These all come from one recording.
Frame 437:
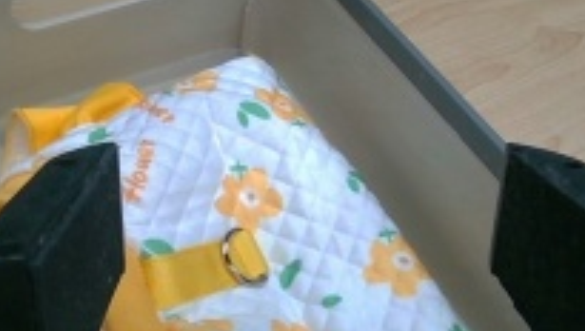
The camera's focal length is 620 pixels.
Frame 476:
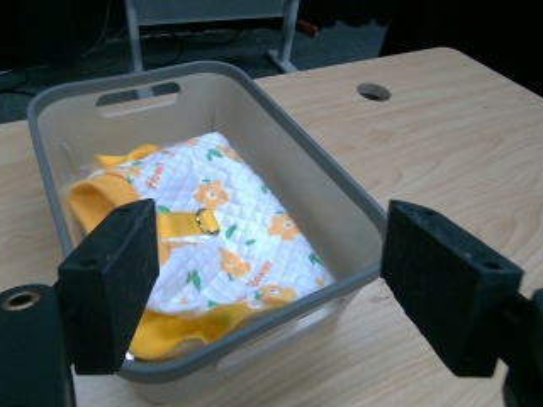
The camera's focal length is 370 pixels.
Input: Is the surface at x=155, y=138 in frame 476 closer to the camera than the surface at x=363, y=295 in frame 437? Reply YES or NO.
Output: NO
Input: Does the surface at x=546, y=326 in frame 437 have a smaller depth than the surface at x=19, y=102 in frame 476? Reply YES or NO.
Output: YES
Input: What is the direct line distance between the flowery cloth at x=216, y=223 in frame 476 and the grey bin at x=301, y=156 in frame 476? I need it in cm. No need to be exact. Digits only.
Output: 9
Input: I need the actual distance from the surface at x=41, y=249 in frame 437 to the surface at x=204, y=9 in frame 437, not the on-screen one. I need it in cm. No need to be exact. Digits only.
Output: 28
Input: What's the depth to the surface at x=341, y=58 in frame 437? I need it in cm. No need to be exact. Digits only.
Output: 30
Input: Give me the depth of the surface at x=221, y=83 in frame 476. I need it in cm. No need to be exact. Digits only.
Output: 37
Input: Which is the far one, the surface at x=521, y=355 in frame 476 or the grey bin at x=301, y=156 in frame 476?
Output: grey bin at x=301, y=156 in frame 476
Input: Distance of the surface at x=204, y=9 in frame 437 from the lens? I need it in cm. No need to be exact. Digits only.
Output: 33
